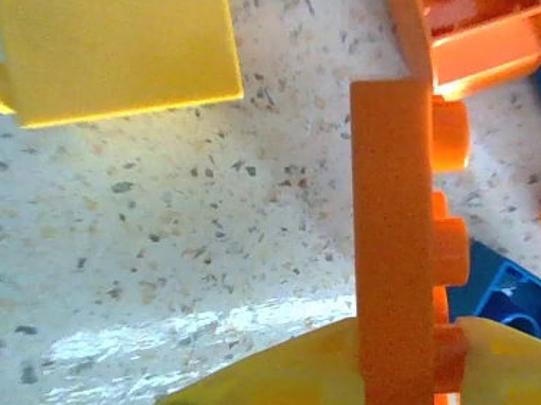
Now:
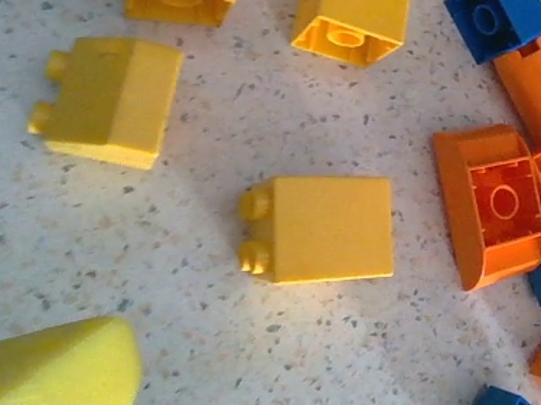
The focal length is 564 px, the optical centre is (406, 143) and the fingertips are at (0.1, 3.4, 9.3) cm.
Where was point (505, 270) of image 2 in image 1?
[481, 72]
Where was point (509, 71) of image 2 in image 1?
out of view
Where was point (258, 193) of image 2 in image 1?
out of view
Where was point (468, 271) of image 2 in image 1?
[421, 80]
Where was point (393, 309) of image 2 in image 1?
[312, 145]
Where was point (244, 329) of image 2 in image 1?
[76, 192]
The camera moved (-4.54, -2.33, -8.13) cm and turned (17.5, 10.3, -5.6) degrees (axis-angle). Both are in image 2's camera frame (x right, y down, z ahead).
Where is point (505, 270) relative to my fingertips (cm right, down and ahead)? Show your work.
In image 1: (481, 72)
Lens distortion: small
Without the rotation = (481, 72) rotated by (-17.5, -10.3, 5.6) degrees = (377, 249)
Shift in x = 377 - 505 = -128 px
Pixels from centre = 377 - 406 = -29 px
Depth = (focal length * move right - pixels from centre * move ahead) / shift = (564 * (-4.54) - (-29) * (-8.13)) / (-128) = (-2560.56 - 235.77) / (-128) = -2796.33 / (-128) = 21.8 cm
Right of the camera = (x - centre x) * depth / focal length = (505 - 406) * 21.8 / 564 = 3.8 cm
Down from the camera = (y - centre y) * depth / focal length = (270 - 143) * 21.8 / 564 = 4.9 cm
Offset = (right, down, depth) - fingertips = (3.8, 4.9, 21.8) - (0.1, 3.4, 9.3) = (3.7, 1.5, 12.5) cm
Between the fingers? no
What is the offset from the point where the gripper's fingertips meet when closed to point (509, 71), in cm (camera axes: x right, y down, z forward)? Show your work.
In image 1: out of view, so can't triangulate
Depth ~ 23.4 cm
Right of the camera = (x - centre x) * depth / focal length = (509 - 406) * 23.4 / 564 = 4.3 cm
Down from the camera = (y - centre y) * depth / focal length = (71 - 143) * 23.4 / 564 = -3.0 cm
Offset = (right, down, depth) - fingertips = (4.3, -3.0, 23.4) - (0.1, 3.4, 9.3) = (4.2, -6.4, 14.1) cm
Between the fingers? no
